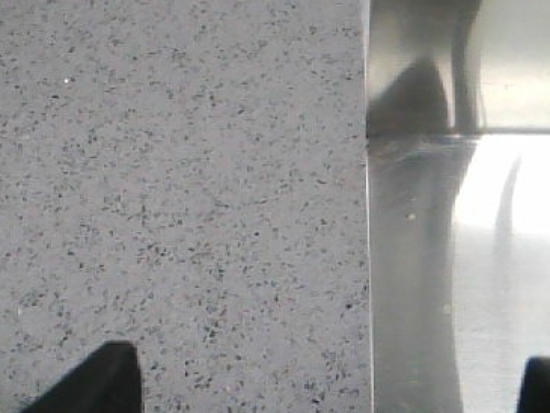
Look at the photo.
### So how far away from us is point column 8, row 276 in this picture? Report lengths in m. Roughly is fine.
0.30 m

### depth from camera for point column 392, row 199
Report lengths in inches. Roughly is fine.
21 in

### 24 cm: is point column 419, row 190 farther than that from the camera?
yes

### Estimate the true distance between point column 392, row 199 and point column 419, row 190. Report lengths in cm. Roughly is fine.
2 cm

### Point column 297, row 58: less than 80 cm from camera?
yes

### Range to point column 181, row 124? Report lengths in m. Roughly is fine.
0.33 m

